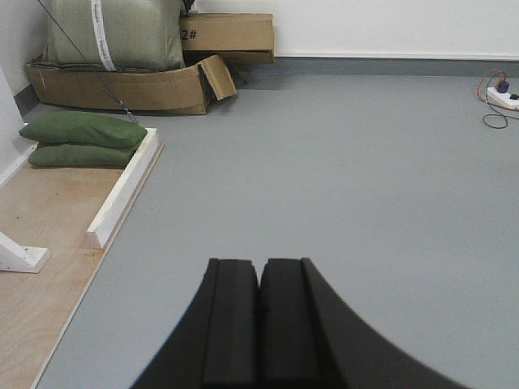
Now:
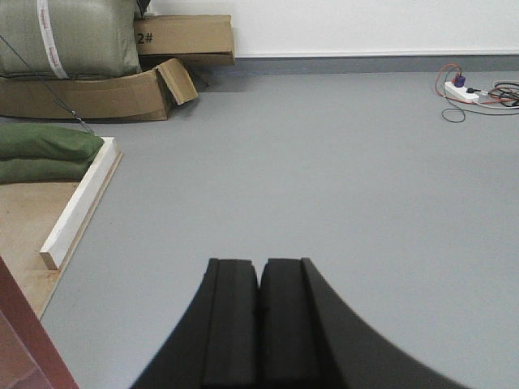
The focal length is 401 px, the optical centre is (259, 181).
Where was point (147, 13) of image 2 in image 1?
[192, 10]
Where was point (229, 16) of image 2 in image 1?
[270, 15]
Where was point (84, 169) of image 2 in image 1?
[129, 157]
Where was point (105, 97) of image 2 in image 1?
[149, 90]
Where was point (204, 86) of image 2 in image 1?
[243, 83]
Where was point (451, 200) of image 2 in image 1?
[490, 205]
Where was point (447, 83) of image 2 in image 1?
[489, 89]
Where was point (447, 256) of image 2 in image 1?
[484, 260]
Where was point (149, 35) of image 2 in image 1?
[193, 31]
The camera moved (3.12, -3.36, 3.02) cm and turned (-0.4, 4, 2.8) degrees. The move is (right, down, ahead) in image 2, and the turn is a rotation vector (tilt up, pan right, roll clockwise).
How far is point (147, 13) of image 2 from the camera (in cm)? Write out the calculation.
Same point in image 1: (192, 10)
Lens distortion: small
With the camera's turn undone = (192, 10) rotated by (0.4, -4, -2.8) degrees = (154, 8)
Parallax in x = 154 − 147 = 7 px, too small to triangulate
Estimated depth ≈ 226.2 cm
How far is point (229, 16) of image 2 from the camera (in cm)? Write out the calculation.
Same point in image 1: (270, 15)
Lens distortion: small
With the camera's turn undone = (270, 15) rotated by (0.4, -4, -2.8) degrees = (234, 12)
Parallax in x = 234 − 229 = 5 px, too small to triangulate
Estimated depth ≈ 220.6 cm
